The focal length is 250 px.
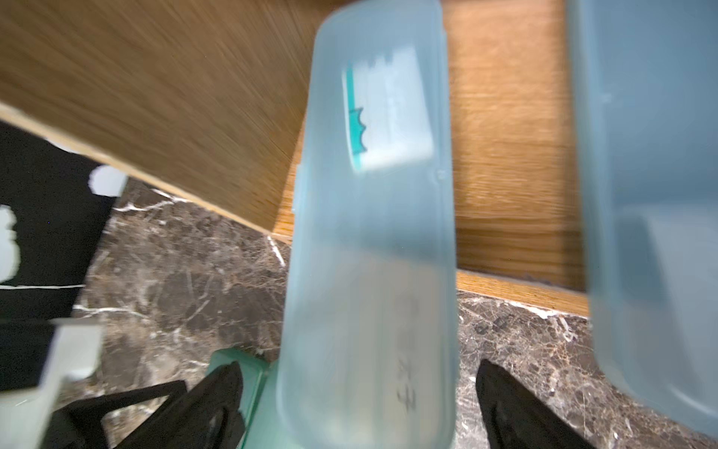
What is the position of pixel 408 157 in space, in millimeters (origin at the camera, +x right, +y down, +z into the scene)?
(21, -27, 109)

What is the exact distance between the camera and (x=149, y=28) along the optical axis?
78 millimetres

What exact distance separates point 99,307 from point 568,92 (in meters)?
0.635

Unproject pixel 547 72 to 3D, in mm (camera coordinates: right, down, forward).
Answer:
(92, -70, 126)

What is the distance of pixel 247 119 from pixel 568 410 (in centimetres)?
32.8

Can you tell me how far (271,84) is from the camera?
0.402 feet

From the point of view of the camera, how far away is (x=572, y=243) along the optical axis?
4.14 inches

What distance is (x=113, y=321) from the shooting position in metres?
0.396

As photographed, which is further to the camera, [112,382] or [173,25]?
[112,382]

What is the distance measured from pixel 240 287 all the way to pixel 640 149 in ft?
1.262

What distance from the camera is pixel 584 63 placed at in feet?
0.367

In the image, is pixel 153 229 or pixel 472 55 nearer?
pixel 472 55

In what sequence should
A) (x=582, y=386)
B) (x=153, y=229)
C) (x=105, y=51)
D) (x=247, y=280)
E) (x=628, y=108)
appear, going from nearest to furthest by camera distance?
1. (x=105, y=51)
2. (x=628, y=108)
3. (x=582, y=386)
4. (x=247, y=280)
5. (x=153, y=229)

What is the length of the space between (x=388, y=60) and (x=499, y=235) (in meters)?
0.094

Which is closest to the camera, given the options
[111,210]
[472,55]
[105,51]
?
[105,51]

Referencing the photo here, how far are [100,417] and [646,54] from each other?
36.0 centimetres

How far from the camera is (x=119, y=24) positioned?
72mm

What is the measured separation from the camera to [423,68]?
0.119 meters

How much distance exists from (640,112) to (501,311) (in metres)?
0.200

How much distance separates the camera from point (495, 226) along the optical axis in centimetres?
11.5

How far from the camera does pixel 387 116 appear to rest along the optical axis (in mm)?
117

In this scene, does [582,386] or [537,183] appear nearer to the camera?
[537,183]

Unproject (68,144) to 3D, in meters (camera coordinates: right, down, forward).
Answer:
(-0.078, -0.020, 0.066)
